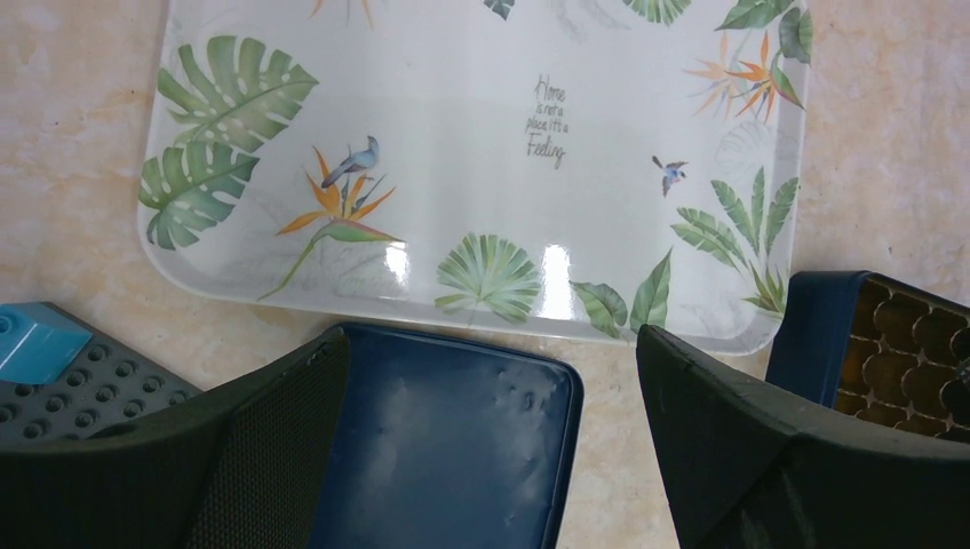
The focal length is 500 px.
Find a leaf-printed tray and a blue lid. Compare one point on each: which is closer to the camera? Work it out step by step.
Leaf-printed tray: pixel (500, 165), depth ~ 33.7 cm
Blue lid: pixel (41, 337), depth ~ 24.3 cm
Compare the depths: 24.3 < 33.7
Closer: blue lid
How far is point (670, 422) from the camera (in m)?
0.12
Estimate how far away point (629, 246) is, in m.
0.36
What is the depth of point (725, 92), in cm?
39.1
